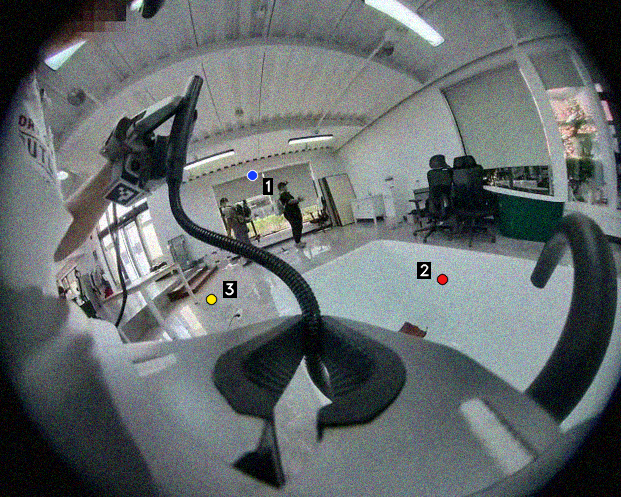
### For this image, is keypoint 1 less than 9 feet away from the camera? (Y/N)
N

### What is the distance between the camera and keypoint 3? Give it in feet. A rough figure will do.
6

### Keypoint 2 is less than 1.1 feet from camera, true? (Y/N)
N

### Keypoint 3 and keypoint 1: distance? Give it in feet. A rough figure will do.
12

